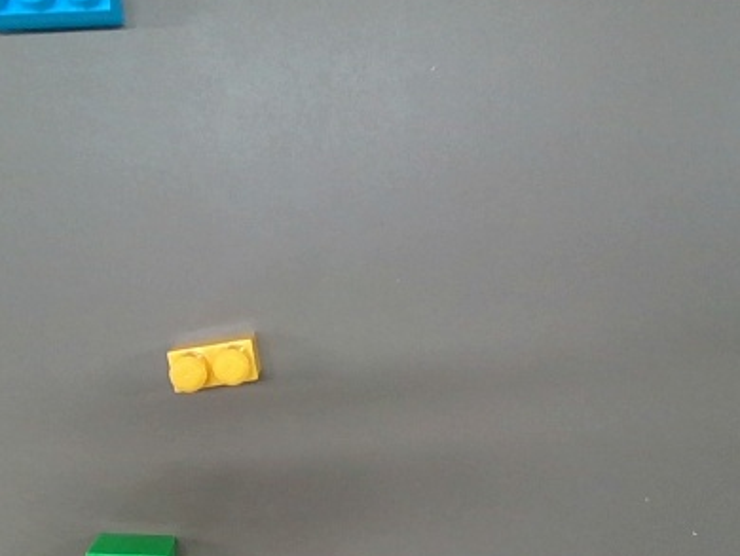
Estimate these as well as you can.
> In this picture, how far from the camera is the spot at (718,200)?
I'd estimate 591 mm.
> What's the distance to the spot at (355,367) from the camera position?
The depth is 575 mm.
> From where this photo was taken, how far away is the spot at (99,321)?
Looks like 552 mm.
> What's the depth to the spot at (566,534)?
That's 603 mm.
> depth of the spot at (103,477)
It's about 562 mm away.
> Could you check if the spot at (118,407) is closer to the camera than 900 mm? Yes or no?
yes
> Please tell me the depth of the spot at (469,259) as seen from the camera.
Approximately 576 mm.
> I want to know how far the spot at (118,407) is from the spot at (355,367).
Best guess: 189 mm.
